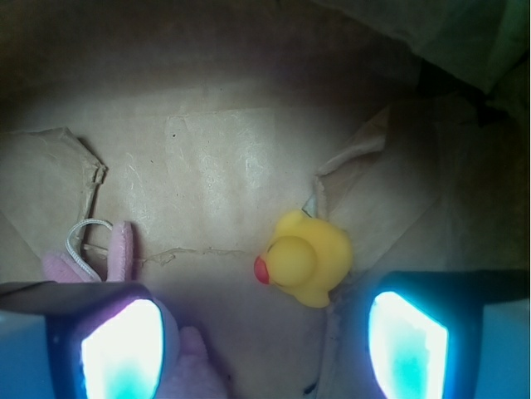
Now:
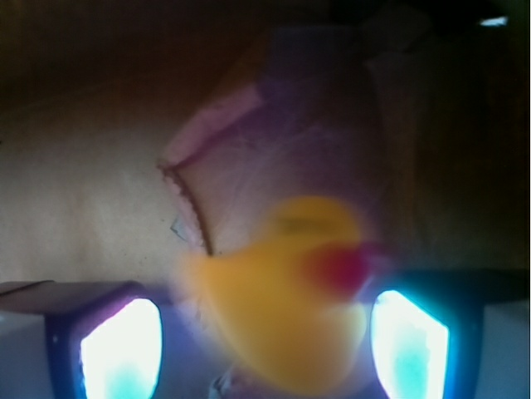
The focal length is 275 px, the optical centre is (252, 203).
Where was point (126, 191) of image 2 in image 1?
[277, 183]
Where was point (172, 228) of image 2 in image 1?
[303, 208]
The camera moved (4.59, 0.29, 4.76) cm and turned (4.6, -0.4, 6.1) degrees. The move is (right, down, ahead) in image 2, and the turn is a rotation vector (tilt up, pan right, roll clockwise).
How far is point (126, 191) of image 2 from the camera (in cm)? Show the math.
Match in image 1: (277, 183)
Lens distortion: small
With the camera's turn undone = (277, 183) rotated by (-4.6, 0.4, -6.1) degrees = (278, 202)
Parallax in x = 278 − 126 = 152 px
Pixels from centre = 278 − 252 = 26 px
Depth = (focal length × move right − pixels from centre × move ahead) / parallax = (275 × 4.59 − 26 × 4.76) / 152 = (1262.25 − 123.76) / 152 = 1138.49 / 152 = 7.5 cm
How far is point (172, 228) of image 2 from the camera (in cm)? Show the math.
Match in image 1: (303, 208)
Lens distortion: small
With the camera's turn undone = (303, 208) rotated by (-4.6, 0.4, -6.1) degrees = (307, 225)
Parallax in x = 307 − 172 = 135 px
Pixels from centre = 307 − 252 = 55 px
Depth = (focal length × move right − pixels from centre × move ahead) / parallax = (275 × 4.59 − 55 × 4.76) / 135 = (1262.25 − 261.8) / 135 = 1000.45 / 135 = 7.4 cm
